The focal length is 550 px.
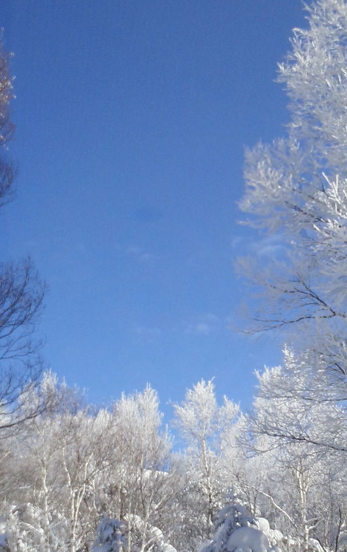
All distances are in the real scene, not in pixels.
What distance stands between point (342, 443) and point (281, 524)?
74.2 ft

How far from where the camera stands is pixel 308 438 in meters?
7.07

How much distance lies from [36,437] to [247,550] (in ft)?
37.9

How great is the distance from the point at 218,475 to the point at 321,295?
779 inches

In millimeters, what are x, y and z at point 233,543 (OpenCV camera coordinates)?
(1375, 6150, 12422)

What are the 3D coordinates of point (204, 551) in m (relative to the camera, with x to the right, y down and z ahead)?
(0.76, 6.77, 13.23)

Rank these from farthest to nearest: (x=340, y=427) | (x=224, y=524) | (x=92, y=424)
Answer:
(x=92, y=424)
(x=224, y=524)
(x=340, y=427)

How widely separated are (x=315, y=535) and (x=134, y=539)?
889 centimetres

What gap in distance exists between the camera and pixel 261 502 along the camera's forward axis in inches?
1026

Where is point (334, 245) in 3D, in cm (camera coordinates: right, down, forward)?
(190, -35, 659)

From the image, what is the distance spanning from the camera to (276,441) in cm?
737

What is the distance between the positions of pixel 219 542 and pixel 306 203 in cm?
910

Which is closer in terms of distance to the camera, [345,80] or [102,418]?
[345,80]

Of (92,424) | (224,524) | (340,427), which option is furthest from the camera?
(92,424)

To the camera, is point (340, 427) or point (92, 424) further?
point (92, 424)

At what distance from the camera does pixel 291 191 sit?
7.63 m

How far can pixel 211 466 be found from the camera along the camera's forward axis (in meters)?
24.1

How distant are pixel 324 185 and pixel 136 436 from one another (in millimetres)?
20247

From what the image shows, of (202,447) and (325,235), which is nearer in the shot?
(325,235)

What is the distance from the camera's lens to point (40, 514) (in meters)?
22.4

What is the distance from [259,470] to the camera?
22978 mm

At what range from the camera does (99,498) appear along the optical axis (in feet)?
81.1

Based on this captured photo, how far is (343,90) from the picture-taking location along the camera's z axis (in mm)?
7435
